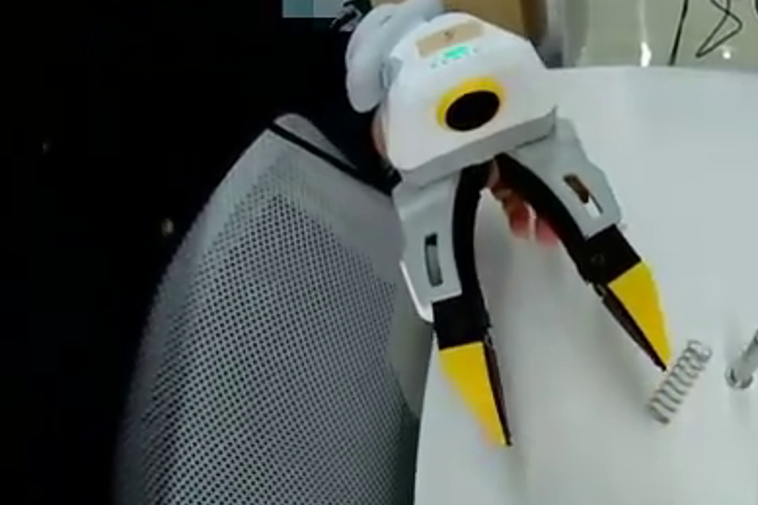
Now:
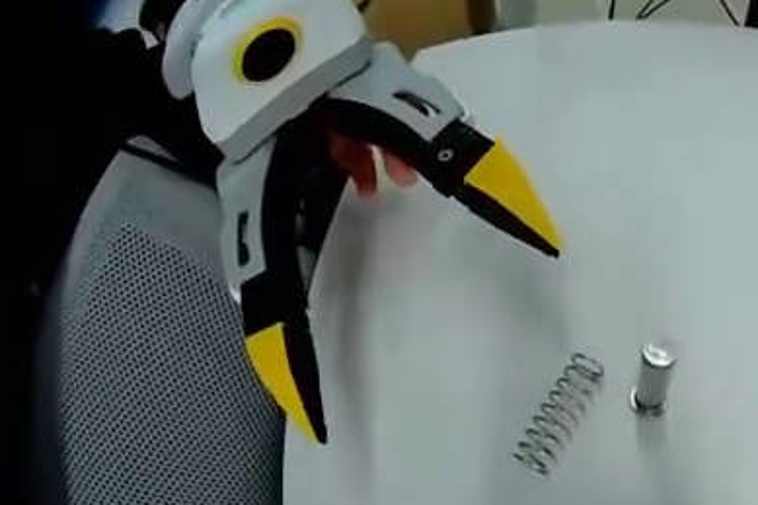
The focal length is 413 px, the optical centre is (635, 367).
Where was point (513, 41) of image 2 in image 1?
[606, 83]
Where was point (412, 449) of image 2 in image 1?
[558, 412]
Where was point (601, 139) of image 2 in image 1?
[696, 185]
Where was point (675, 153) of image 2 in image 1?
[753, 201]
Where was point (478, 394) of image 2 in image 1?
[615, 373]
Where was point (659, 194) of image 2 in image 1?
[743, 234]
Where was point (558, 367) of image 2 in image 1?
[676, 357]
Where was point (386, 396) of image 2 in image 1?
[534, 371]
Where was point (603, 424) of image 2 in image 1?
[709, 399]
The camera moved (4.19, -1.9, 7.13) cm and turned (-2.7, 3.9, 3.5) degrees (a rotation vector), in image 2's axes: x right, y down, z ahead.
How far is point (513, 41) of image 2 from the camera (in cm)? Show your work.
In image 1: (606, 83)
Lens distortion: too large to triangulate
Estimated depth ≈ 29.9 cm
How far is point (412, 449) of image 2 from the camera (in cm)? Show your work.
In image 1: (558, 412)
Lens distortion: too large to triangulate
Estimated depth ≈ 16.7 cm
